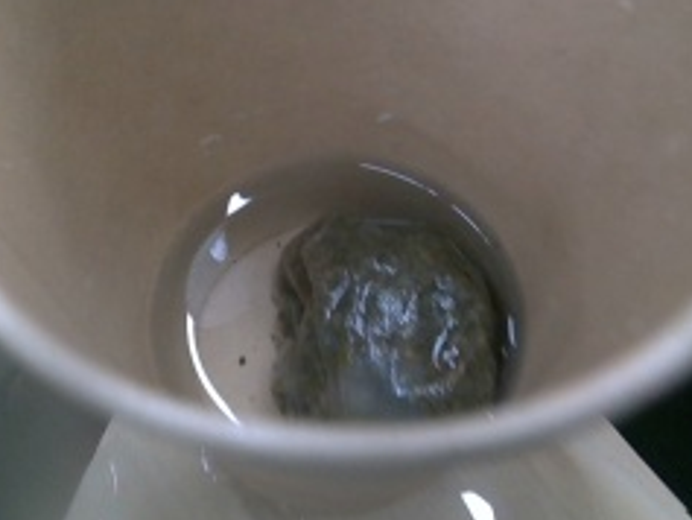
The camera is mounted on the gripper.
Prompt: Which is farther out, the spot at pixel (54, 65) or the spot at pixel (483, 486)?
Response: The spot at pixel (483, 486).

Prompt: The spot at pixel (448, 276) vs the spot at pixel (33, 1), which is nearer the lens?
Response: The spot at pixel (33, 1).

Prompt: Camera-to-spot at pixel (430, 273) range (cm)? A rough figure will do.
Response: 9 cm.

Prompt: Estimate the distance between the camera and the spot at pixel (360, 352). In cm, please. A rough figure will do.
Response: 9 cm.

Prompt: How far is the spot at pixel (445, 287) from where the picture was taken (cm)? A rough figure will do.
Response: 9 cm.

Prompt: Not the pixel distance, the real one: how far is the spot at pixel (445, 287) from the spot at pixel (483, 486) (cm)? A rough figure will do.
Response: 4 cm.

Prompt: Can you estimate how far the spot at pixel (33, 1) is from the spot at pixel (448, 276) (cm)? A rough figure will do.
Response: 6 cm.

